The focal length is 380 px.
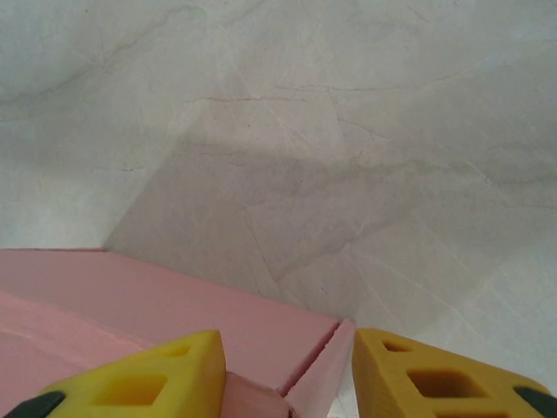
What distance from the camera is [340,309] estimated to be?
7.36 inches

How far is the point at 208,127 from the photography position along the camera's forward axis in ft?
0.713

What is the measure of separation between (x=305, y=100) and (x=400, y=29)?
59 millimetres

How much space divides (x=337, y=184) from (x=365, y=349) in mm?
122

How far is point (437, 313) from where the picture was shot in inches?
6.86

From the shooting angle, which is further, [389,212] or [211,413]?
[389,212]

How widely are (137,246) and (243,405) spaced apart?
15.3cm

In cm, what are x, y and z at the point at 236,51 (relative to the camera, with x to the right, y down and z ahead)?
(-2.4, -9.0, 21.7)

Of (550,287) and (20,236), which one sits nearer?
(550,287)

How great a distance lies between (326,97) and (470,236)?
9.7 centimetres

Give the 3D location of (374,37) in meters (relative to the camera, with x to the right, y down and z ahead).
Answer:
(0.049, -0.088, 0.194)

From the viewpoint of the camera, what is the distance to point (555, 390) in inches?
6.24

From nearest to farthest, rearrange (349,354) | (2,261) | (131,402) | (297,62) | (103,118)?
(131,402) → (2,261) → (349,354) → (297,62) → (103,118)

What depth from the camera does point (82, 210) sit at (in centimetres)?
23.8

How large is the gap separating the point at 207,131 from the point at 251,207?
52mm

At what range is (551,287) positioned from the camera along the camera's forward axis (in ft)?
0.531

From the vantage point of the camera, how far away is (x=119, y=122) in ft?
0.774

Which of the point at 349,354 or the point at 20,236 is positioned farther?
the point at 20,236

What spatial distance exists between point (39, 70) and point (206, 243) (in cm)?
17.5

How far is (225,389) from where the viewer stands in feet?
0.312

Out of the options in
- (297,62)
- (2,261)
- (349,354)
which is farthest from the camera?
(297,62)

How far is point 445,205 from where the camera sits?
177 millimetres

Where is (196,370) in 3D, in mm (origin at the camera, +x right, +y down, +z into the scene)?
(-15, 30, 72)
